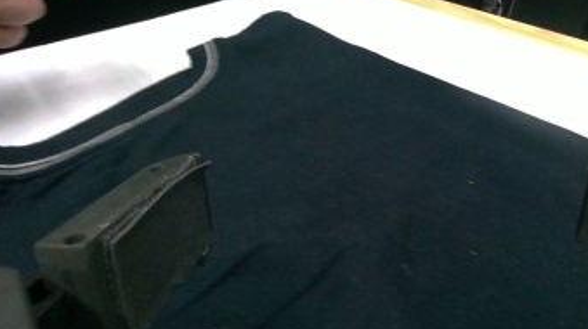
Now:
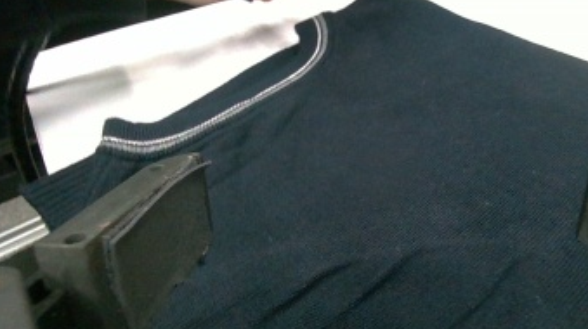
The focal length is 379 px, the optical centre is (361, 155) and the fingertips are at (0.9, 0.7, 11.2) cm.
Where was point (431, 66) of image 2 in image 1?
[311, 86]
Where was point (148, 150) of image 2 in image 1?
[19, 172]
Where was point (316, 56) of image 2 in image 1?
[204, 79]
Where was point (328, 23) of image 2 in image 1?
[219, 48]
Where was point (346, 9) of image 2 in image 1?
[237, 35]
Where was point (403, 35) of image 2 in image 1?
[289, 59]
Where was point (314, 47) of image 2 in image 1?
[203, 71]
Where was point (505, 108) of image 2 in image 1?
[368, 122]
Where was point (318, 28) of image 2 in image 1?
[208, 53]
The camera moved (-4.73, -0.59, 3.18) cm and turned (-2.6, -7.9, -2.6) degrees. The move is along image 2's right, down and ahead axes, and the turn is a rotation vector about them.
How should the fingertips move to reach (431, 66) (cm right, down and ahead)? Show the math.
Same point in image 1: (311, 86)
Lens distortion: small
With the camera's turn undone = (311, 86) rotated by (2.6, 7.9, 2.6) degrees = (367, 68)
Shift in x = 367 - 431 = -64 px
Pixels from centre = 367 - 361 = 6 px
Depth = (focal length × move right - pixels from centre × move ahead) / shift = (379 × (-4.73) - 6 × 3.18) / (-64) = (-1792.67 - 19.08) / (-64) = -1811.75 / (-64) = 28.3 cm
Right of the camera = (x - centre x) × depth / focal length = (431 - 361) × 28.3 / 379 = 5.2 cm
Down from the camera = (y - centre y) × depth / focal length = (66 - 155) × 28.3 / 379 = -6.6 cm
Offset = (right, down, depth) - fingertips = (5.2, -6.6, 28.3) - (0.9, 0.7, 11.2) = (4.3, -7.3, 17.1) cm
Between the fingers? no
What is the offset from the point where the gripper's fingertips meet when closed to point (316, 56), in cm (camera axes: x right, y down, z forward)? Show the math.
Same point in image 1: (204, 79)
Lens distortion: small
With the camera's turn undone = (204, 79) rotated by (2.6, 7.9, 2.6) degrees = (265, 59)
Shift in x = 265 - 316 = -51 px
Pixels from centre = 265 - 361 = -96 px
Depth = (focal length × move right - pixels from centre × move ahead) / shift = (379 × (-4.73) - (-96) × 3.18) / (-51) = (-1792.67 - (-305.28)) / (-51) = -1487.39 / (-51) = 29.2 cm
Right of the camera = (x - centre x) × depth / focal length = (316 - 361) × 29.2 / 379 = -3.5 cm
Down from the camera = (y - centre y) × depth / focal length = (56 - 155) × 29.2 / 379 = -7.6 cm
Offset = (right, down, depth) - fingertips = (-3.5, -7.6, 29.2) - (0.9, 0.7, 11.2) = (-4.4, -8.3, 18.0) cm
Between the fingers? no
